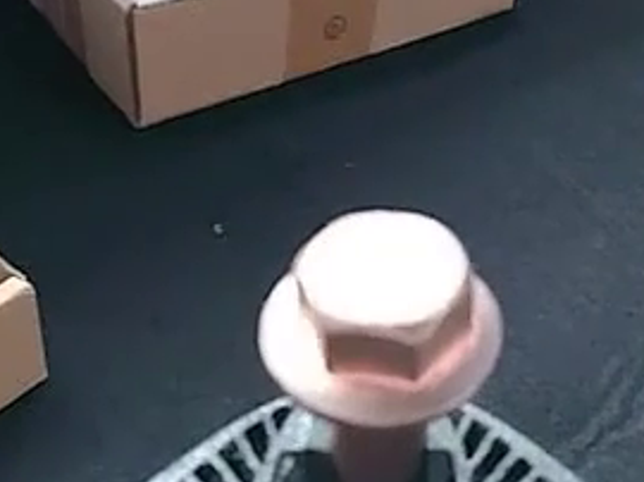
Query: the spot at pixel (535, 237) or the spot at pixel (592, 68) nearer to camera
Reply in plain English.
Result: I'd say the spot at pixel (535, 237).
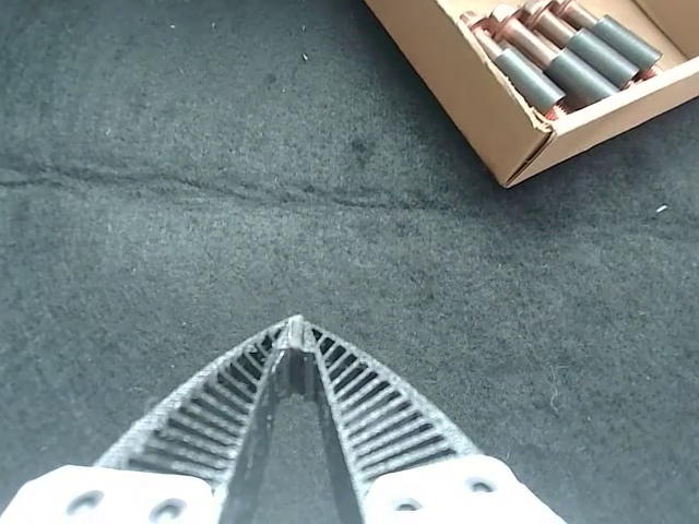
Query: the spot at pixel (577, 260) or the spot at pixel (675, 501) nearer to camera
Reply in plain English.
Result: I'd say the spot at pixel (675, 501).
